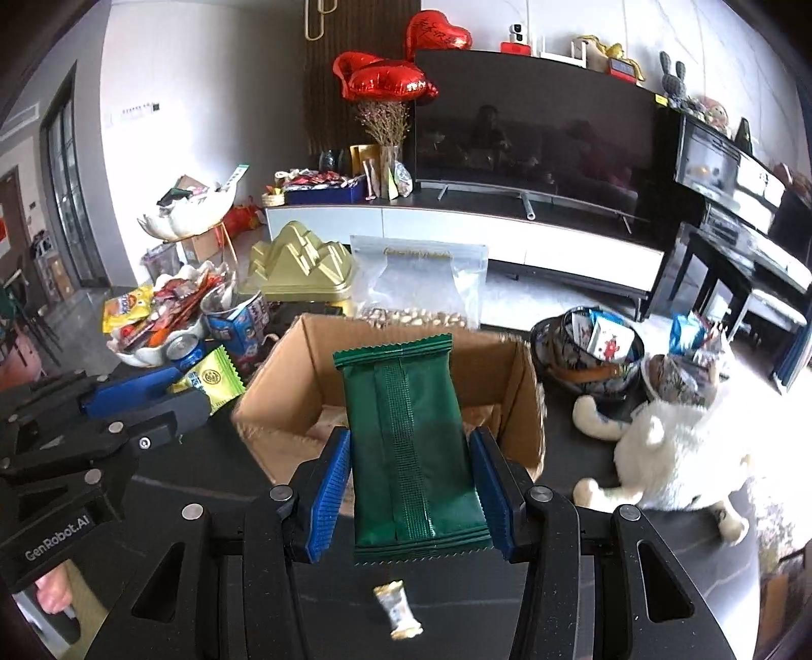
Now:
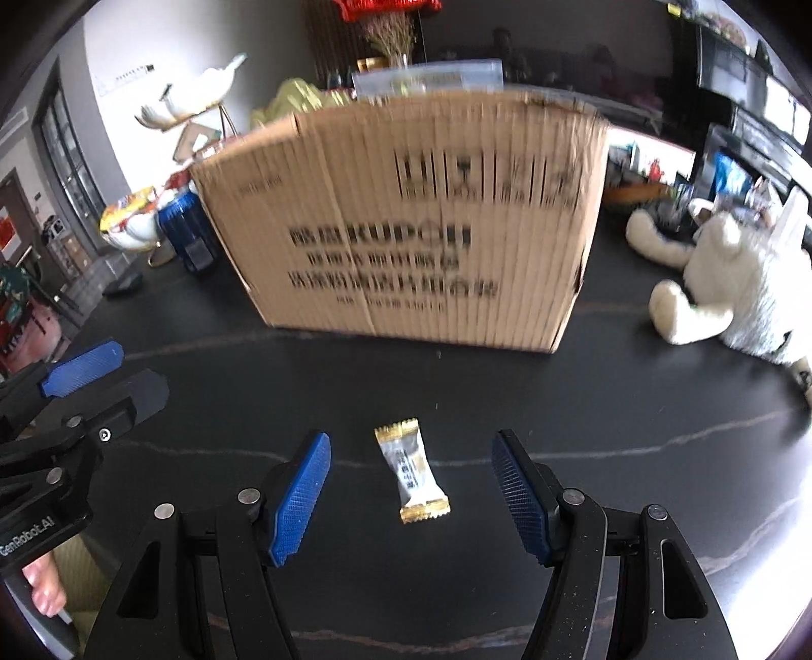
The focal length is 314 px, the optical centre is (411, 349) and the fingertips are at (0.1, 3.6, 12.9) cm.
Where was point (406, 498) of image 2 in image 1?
[395, 626]
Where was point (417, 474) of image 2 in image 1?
[401, 614]
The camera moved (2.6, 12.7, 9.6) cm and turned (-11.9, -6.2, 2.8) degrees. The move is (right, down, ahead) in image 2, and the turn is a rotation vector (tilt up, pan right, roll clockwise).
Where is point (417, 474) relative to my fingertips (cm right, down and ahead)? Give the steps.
Match in image 1: (401, 614)
Lens distortion: too large to triangulate
Estimated depth ≈ 16.0 cm
Right of the camera ≈ 0.3 cm
Down from the camera ≈ 6.8 cm
Offset = (right, down, depth) - fingertips = (0.3, 6.8, 16.0) - (0.1, 3.6, 12.9) = (0.2, 3.2, 3.1) cm
Between the fingers? no
